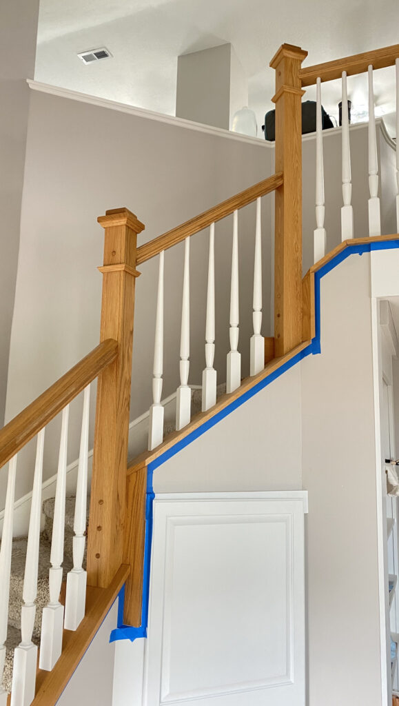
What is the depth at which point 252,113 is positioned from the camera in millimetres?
4199

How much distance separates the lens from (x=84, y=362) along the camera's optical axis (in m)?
1.65

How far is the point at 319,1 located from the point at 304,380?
10.5ft

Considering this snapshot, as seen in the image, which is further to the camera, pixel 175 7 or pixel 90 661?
pixel 175 7

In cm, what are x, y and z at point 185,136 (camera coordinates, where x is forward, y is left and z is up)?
(339, 9, 137)

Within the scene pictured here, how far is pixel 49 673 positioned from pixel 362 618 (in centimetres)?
112

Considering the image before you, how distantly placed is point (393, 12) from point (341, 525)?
385 cm

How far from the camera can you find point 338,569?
2.01 metres

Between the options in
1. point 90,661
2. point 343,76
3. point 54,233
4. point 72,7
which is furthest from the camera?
point 72,7

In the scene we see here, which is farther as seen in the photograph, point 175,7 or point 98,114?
point 175,7

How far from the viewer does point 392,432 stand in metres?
3.06

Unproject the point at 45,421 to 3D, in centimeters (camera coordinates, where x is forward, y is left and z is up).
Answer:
(147, 42, -19)

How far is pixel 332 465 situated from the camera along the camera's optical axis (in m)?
2.09

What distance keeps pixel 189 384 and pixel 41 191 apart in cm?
141

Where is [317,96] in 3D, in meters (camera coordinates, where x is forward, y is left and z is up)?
(2.30, -0.51, 1.10)

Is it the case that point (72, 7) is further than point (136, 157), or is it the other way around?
point (72, 7)

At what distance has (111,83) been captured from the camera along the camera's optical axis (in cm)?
487

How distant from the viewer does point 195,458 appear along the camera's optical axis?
1.94m

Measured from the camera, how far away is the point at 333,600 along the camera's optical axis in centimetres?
200

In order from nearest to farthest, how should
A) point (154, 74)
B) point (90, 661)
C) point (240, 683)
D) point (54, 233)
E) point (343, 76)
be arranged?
point (90, 661)
point (240, 683)
point (343, 76)
point (54, 233)
point (154, 74)

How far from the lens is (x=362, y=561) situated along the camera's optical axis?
1.98 metres

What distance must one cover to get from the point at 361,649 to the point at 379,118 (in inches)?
115

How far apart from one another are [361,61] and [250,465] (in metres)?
1.73
